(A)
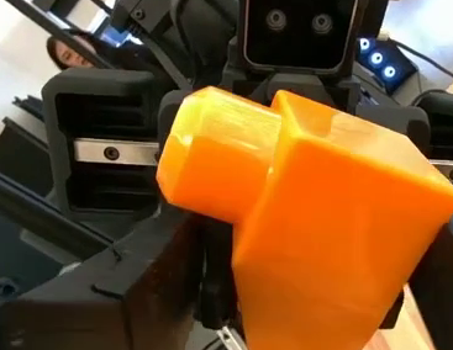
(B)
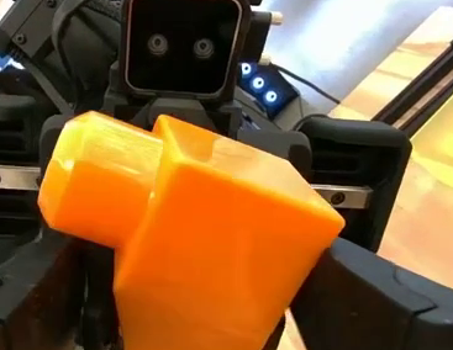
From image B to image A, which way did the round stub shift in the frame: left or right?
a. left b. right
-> b
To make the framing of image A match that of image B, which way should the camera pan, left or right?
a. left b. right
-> b
